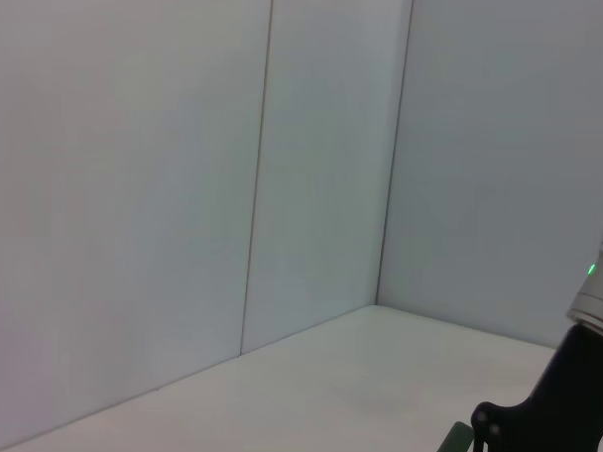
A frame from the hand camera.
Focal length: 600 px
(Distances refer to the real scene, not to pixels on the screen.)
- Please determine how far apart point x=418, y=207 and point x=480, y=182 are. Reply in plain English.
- distance from point x=418, y=207 to point x=480, y=182 is roughly 11.0 centimetres
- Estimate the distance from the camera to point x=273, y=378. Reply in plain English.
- From where the picture was taken, point x=273, y=378 is about 69.6 centimetres away.
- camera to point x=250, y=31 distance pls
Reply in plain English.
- The range from the camera to point x=250, y=31 is 65.4 centimetres.
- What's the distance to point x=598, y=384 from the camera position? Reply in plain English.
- The range from the camera to point x=598, y=384 is 38.8 centimetres.
